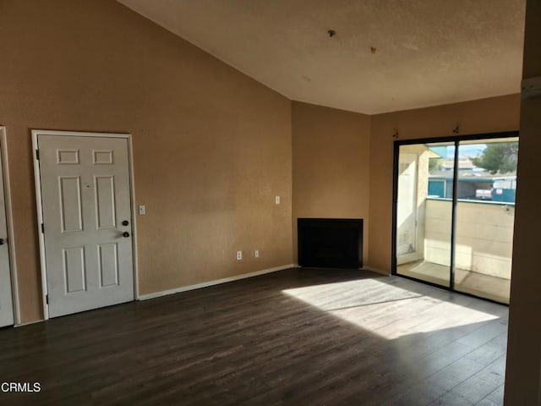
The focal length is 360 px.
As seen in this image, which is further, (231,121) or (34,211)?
(231,121)

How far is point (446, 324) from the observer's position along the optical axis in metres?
3.75

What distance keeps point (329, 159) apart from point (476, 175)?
6.92ft

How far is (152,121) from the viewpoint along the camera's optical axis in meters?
4.45

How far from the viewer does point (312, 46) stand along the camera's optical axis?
3.93m

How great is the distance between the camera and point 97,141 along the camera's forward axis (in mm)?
4109

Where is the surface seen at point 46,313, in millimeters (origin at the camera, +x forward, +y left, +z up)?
(3920, 2462, -1215)

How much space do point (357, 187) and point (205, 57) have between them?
3032mm

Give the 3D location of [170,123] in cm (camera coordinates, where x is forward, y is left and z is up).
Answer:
(457, 129, 103)

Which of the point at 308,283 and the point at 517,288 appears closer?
the point at 517,288

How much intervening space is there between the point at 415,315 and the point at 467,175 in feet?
6.37

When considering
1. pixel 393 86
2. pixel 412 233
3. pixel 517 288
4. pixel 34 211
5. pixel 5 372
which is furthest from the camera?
pixel 412 233

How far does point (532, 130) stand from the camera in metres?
1.77

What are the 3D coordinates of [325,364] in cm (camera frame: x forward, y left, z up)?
(299, -46, -136)

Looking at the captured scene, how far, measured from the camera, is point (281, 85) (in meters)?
5.26

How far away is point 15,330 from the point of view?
12.1 ft

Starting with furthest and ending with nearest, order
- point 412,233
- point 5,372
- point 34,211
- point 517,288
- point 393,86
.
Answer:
point 412,233 > point 393,86 > point 34,211 > point 5,372 > point 517,288

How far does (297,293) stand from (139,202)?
2.35 metres

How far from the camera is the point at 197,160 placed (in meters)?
4.83

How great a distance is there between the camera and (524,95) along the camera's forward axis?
1.79 metres

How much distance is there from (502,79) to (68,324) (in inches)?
210

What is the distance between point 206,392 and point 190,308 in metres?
1.70

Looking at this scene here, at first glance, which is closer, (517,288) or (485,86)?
(517,288)
